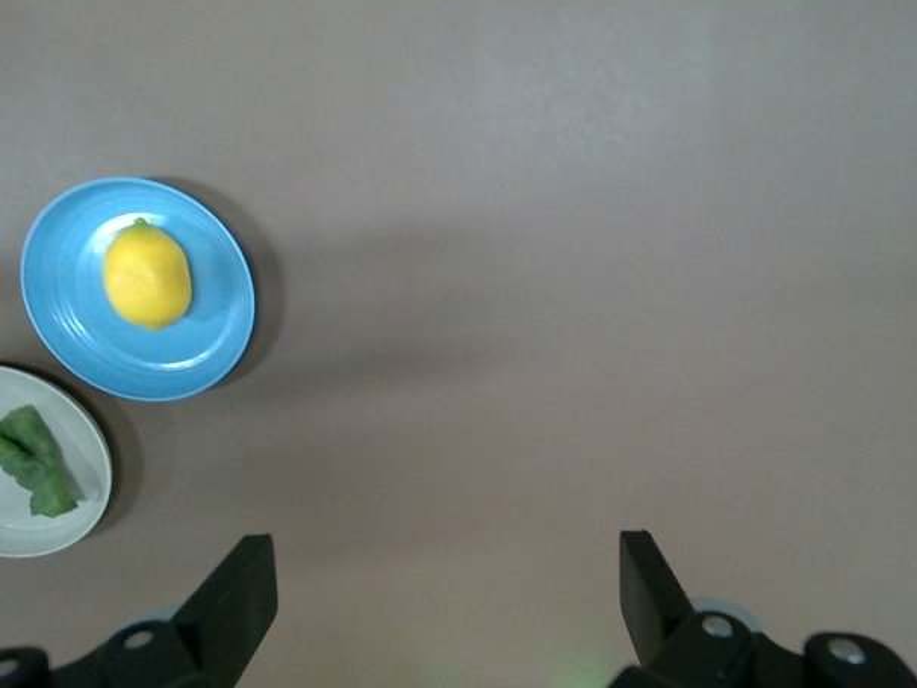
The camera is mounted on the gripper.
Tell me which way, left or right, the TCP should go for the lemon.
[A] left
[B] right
[A] left
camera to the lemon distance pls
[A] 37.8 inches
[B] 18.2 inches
[B] 18.2 inches
